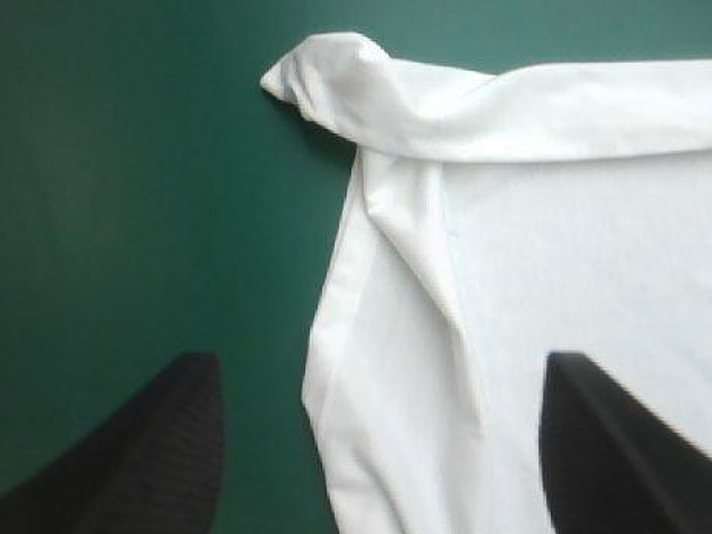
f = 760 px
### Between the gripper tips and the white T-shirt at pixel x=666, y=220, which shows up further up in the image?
the white T-shirt at pixel x=666, y=220

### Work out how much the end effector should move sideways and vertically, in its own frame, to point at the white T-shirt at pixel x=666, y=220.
right by 6.5 inches, then down by 3.6 inches

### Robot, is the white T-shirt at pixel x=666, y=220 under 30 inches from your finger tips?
yep

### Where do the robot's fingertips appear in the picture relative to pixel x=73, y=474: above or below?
above

